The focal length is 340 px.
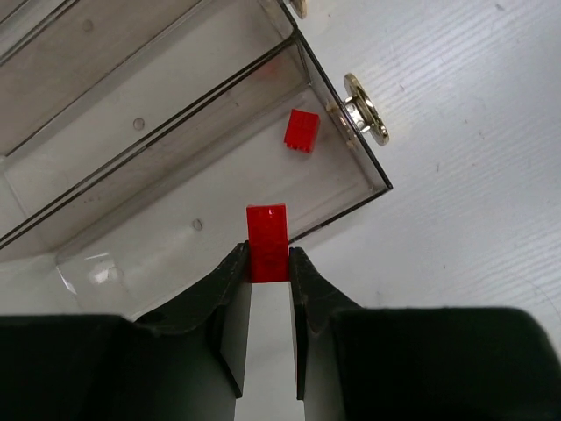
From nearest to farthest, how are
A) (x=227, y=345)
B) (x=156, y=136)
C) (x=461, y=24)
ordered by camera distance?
(x=227, y=345), (x=156, y=136), (x=461, y=24)

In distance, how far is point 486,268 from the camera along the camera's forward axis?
0.197 metres

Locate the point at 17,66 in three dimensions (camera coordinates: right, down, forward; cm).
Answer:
(-14.4, -8.1, 18.4)

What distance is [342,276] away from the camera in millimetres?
212

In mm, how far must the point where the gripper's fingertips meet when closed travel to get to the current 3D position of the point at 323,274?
74

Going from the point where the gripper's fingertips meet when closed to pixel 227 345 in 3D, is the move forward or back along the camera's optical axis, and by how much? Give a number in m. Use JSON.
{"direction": "back", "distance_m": 0.052}

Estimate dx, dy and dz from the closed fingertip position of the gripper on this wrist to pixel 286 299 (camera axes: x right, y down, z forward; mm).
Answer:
(8, 37, 70)

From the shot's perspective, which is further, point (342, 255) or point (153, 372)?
point (342, 255)

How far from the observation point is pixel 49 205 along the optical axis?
181mm

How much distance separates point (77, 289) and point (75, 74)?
0.152m

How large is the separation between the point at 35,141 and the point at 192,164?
0.404 feet

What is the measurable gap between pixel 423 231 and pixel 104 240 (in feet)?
0.694

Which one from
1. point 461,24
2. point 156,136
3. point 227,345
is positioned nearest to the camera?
point 227,345

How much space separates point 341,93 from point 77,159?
0.611 ft

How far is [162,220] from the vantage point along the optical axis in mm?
231

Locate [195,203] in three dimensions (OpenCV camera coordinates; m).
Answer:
(-0.058, -0.008, 0.226)

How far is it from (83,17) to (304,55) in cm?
12.2

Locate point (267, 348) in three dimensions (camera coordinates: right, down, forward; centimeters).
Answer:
(-1.0, 8.7, 22.3)

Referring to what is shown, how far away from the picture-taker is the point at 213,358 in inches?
3.15

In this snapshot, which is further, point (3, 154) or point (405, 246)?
point (3, 154)

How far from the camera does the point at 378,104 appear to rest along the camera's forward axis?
202 mm

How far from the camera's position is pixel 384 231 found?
8.10 inches

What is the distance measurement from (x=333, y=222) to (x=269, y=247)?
79mm

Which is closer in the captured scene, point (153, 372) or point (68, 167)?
point (153, 372)

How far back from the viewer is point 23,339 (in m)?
0.032

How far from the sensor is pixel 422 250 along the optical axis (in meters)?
0.203

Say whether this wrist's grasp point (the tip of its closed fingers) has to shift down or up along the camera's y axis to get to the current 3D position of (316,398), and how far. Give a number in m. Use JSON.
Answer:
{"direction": "down", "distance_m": 0.019}
